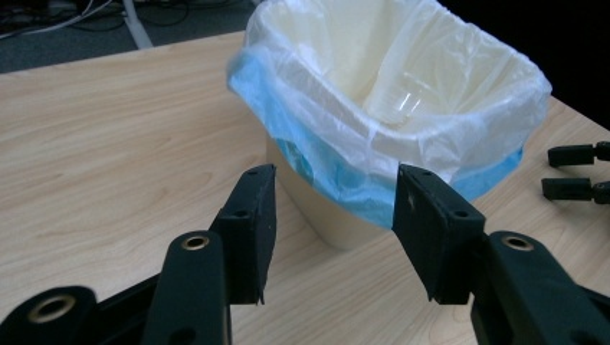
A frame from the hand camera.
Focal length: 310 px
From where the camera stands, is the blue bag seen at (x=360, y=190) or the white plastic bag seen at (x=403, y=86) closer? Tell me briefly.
Pretty sure it's the blue bag.
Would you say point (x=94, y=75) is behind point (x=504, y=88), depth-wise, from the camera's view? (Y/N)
Y
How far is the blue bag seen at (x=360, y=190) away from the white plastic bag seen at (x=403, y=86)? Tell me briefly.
About 18.6cm, straight-line.
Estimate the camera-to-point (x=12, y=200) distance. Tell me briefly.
It's roughly 25.8cm from the lens.
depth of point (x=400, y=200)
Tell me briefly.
Roughly 9.9cm from the viewpoint.
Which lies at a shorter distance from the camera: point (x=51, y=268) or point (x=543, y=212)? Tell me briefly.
Should be point (x=51, y=268).
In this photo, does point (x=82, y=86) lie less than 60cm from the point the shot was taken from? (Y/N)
Y
